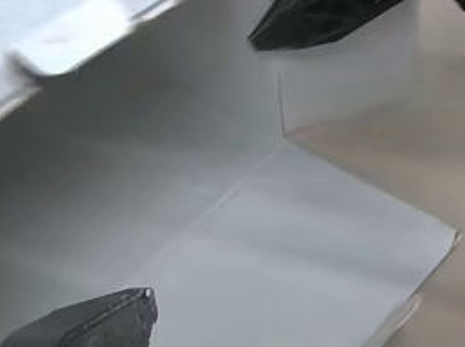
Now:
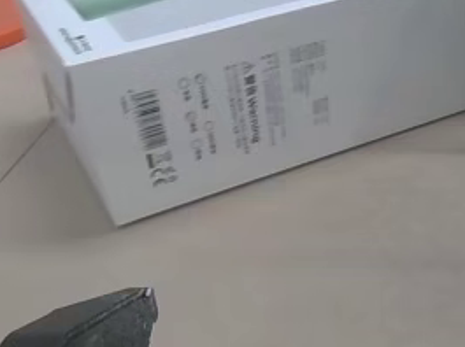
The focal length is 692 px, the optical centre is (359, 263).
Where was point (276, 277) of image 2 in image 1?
out of view
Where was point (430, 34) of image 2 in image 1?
out of view
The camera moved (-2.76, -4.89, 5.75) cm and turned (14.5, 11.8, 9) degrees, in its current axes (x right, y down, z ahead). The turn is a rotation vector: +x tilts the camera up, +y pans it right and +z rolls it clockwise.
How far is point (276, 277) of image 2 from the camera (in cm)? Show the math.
Match in image 1: out of view, so can't triangulate
Depth by eye ≈ 30.7 cm
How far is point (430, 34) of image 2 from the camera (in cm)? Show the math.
Match in image 1: out of view, so can't triangulate
Depth by eye ≈ 37.0 cm
